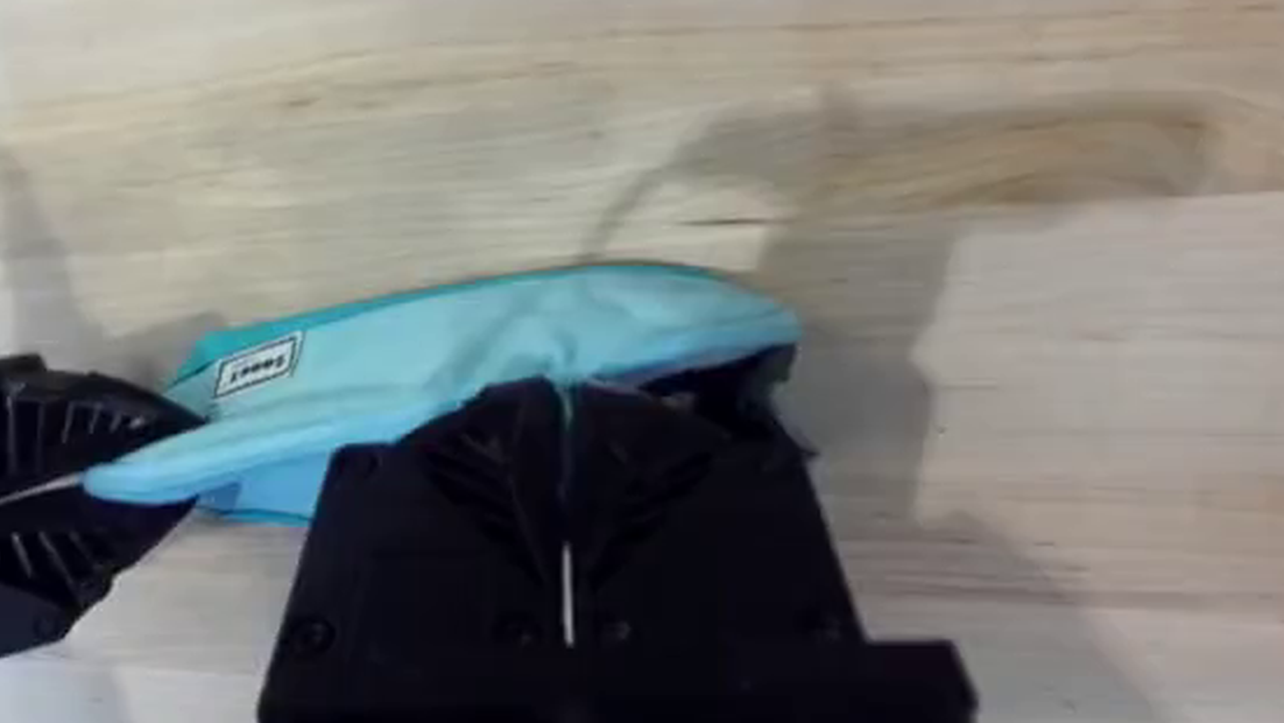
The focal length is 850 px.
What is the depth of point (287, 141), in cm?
34.0
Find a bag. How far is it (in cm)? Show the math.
Pixel: (434, 351)
Edges: (125, 455), (793, 313)
Span in the image = sqrt((793 - 125)**2 + (455 - 313)**2) = 683 px
True span ~ 21.4 cm
Distance = focal length * true span / span in the image = 850 * 21.4 / 683 = 26.6 cm
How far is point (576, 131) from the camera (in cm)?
31.4
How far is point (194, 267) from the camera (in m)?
0.354
